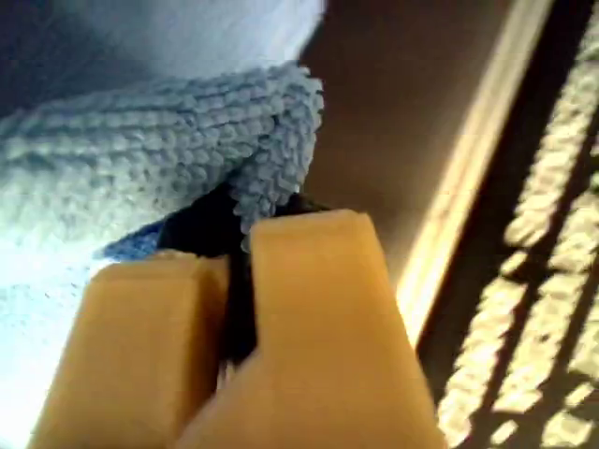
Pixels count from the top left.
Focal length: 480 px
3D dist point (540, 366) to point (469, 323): 71 millimetres.
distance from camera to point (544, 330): 430 millimetres.
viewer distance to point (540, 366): 422 millimetres.
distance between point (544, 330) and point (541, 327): 3 millimetres.
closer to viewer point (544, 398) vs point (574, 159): Point (544, 398).
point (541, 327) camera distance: 432 millimetres.
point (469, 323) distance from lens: 458 millimetres.
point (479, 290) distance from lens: 462 millimetres.
